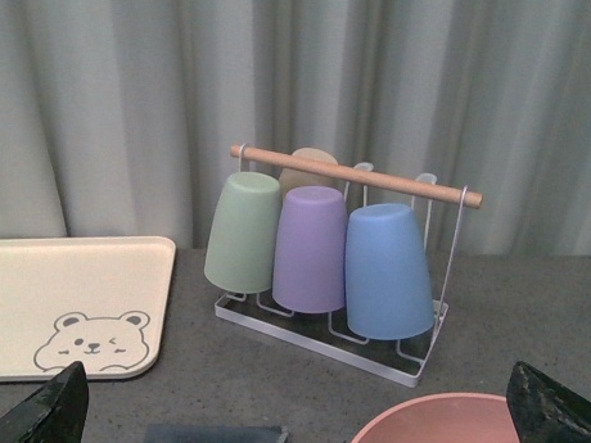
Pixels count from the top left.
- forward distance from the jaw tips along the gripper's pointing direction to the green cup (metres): 0.365
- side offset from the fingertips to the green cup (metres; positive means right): -0.008
